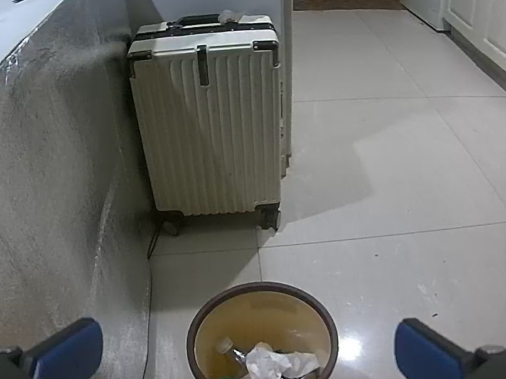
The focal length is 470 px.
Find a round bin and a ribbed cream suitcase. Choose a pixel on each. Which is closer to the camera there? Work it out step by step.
Round bin: pixel (279, 314), depth ≈ 86.3 cm
Ribbed cream suitcase: pixel (205, 79), depth ≈ 101.6 cm
Depths: 86.3 < 101.6
Closer: round bin
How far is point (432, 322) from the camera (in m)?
1.043
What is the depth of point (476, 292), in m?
1.095
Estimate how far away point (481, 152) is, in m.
1.560
